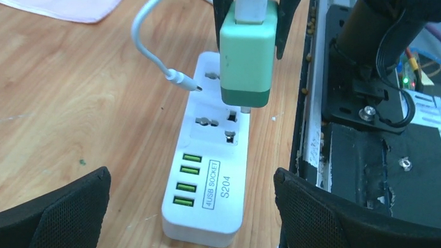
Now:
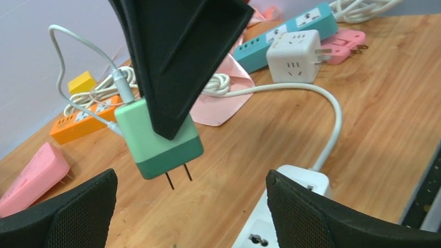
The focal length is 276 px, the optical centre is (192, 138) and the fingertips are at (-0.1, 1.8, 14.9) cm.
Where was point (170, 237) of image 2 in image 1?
[69, 153]
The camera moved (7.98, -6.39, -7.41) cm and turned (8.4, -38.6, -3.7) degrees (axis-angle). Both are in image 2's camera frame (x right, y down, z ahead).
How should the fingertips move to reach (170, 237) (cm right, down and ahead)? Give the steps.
Same point in image 1: (69, 153)
Lens distortion: small
Corrected for the turn = (69, 153) rotated by (-8.4, 38.6, 3.7) degrees = (262, 192)
Shift in x = 262 − 170 = 92 px
Pixels from centre = 262 − 192 = 70 px
Depth = (focal length × move right − pixels from centre × move ahead) / shift = (276 × 7.98 − 70 × (-7.41)) / 92 = (2202.48 − (-518.7)) / 92 = 2721.18 / 92 = 29.6 cm
Right of the camera = (x − centre x) × depth / focal length = (170 − 192) × 29.6 / 276 = -2.4 cm
Down from the camera = (y − centre y) × depth / focal length = (237 − 138) × 29.6 / 276 = 10.6 cm
From the fingertips = (right, down, depth) − fingertips = (-2.4, 10.6, 29.6) − (-0.1, 1.8, 14.9) = (-2.3, 8.8, 14.7) cm
Between the fingers? no
